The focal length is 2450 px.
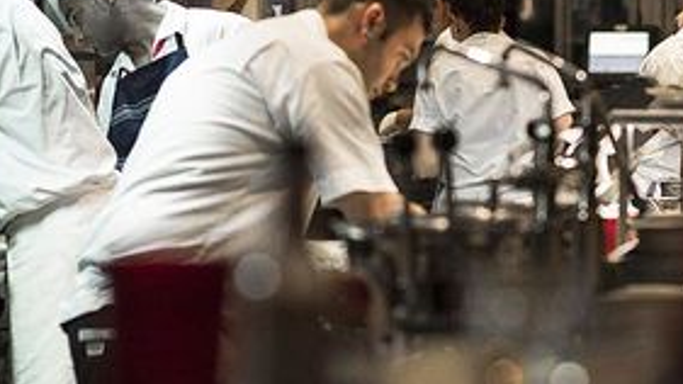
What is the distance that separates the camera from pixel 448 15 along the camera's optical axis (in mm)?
7513

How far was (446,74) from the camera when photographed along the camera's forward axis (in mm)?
7076

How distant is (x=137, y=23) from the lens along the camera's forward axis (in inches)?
252

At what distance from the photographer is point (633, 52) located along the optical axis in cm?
1336

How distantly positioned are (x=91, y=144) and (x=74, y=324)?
82 centimetres

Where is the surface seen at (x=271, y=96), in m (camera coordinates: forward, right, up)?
(3.73, -0.11, 0.15)

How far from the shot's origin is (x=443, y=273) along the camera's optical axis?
7.88ft

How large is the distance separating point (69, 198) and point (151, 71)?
1283 millimetres

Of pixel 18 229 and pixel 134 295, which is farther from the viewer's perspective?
pixel 18 229

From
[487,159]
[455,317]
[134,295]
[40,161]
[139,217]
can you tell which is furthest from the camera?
[487,159]

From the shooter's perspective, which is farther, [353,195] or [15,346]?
[15,346]

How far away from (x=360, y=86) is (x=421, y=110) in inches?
142

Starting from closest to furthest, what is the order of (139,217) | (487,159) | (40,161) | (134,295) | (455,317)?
1. (134,295)
2. (455,317)
3. (139,217)
4. (40,161)
5. (487,159)

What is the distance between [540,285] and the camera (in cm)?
260

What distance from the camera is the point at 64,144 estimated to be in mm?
5056

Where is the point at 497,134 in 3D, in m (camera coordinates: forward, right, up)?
(6.95, 0.44, 0.16)

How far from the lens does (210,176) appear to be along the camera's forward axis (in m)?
3.86

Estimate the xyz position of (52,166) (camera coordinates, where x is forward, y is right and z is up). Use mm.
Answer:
(5030, -594, 52)

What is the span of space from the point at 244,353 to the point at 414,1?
200 cm

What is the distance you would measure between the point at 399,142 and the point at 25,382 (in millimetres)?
2097

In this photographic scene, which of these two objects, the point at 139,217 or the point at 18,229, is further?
the point at 18,229

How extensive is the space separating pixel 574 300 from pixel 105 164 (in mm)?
2513

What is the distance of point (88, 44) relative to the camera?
6.74 metres
